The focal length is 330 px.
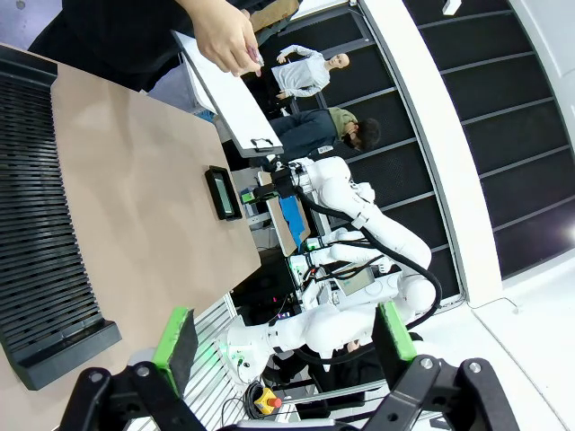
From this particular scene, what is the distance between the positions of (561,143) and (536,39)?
1747 millimetres

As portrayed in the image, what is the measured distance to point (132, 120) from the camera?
69.4 cm

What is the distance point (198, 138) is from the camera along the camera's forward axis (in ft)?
3.400

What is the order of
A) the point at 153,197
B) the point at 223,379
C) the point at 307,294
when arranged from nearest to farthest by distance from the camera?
the point at 153,197 → the point at 223,379 → the point at 307,294

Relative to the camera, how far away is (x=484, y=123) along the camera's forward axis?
4147 mm

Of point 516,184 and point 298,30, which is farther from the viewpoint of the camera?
point 298,30

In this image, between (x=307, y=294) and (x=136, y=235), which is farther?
(x=307, y=294)

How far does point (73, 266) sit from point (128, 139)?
0.368 meters

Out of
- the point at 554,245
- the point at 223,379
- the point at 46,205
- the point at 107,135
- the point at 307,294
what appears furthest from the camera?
the point at 554,245

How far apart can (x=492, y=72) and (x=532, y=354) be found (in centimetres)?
402.8

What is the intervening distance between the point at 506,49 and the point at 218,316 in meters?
5.550

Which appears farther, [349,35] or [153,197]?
[349,35]

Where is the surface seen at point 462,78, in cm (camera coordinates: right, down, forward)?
(265.2, -214.9, 411.0)

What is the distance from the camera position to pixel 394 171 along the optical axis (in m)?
4.733

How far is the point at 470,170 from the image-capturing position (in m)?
4.159

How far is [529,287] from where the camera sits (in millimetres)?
3943

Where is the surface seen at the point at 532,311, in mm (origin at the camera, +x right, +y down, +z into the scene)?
(3295, 1219, 3370)

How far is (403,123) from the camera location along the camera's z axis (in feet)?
15.045

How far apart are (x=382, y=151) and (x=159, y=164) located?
4.424m

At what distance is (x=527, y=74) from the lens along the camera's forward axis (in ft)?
12.491

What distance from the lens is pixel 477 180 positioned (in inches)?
163.34

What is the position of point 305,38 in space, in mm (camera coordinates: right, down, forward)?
(288, -2931, 4672)

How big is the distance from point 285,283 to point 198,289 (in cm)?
140.8
